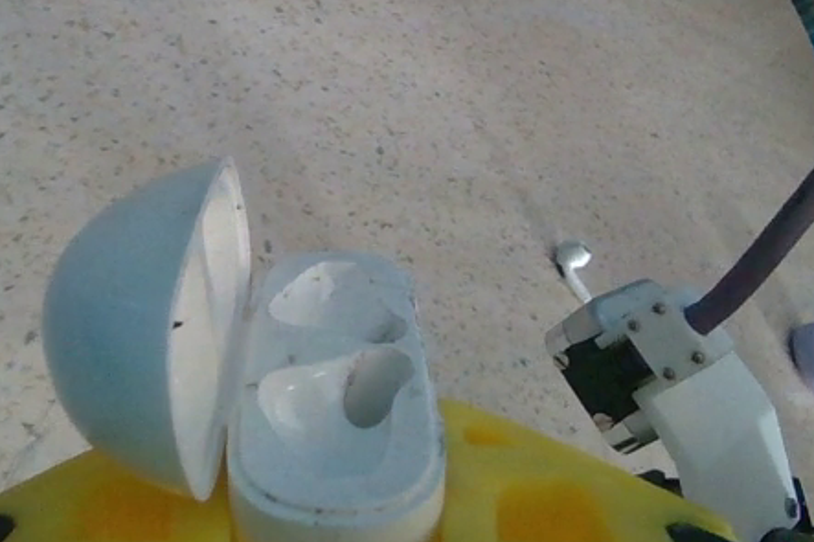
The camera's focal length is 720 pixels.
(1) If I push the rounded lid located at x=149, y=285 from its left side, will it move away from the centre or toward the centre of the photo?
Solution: toward the centre
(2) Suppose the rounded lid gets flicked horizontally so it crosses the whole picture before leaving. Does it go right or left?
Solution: right
